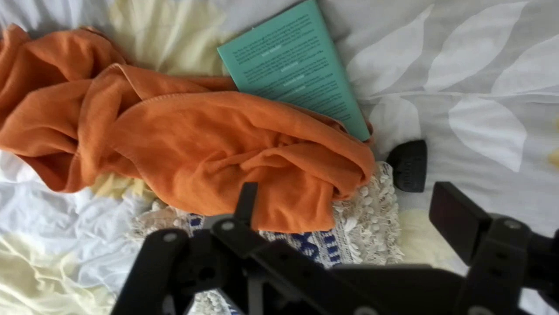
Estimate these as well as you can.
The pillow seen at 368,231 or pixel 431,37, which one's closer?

pixel 431,37

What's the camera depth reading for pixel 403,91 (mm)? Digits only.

523

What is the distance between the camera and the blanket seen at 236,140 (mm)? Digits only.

533

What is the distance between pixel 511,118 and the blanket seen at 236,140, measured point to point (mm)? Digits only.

465

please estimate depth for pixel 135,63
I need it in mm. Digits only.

512

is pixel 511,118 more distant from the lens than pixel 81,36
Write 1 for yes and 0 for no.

1

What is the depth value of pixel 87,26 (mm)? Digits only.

483

